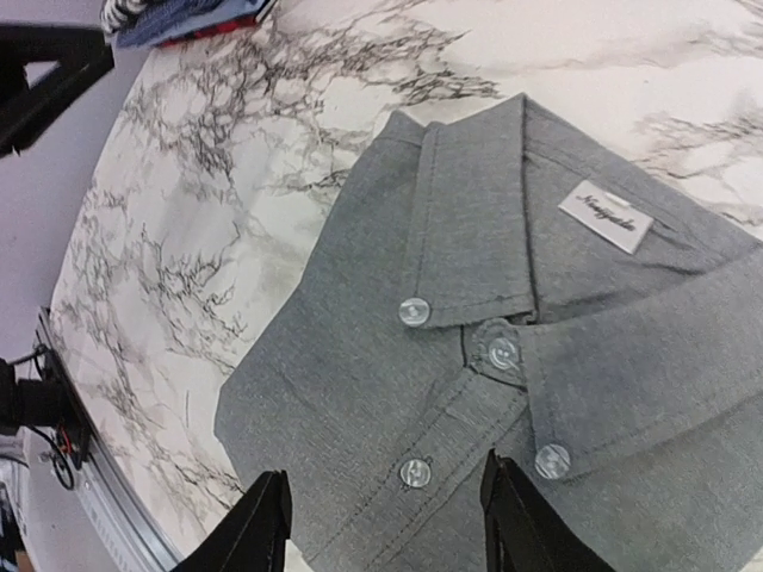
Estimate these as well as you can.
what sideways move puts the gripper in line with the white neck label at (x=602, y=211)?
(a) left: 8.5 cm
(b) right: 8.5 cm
(b)
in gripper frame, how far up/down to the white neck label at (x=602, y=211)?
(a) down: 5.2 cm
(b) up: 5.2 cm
(b)
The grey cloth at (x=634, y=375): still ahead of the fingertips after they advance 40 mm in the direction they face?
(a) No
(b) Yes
(a)
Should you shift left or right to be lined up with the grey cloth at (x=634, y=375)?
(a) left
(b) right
(b)
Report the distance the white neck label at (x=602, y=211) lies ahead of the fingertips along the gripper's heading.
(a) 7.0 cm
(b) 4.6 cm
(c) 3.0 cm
(a)
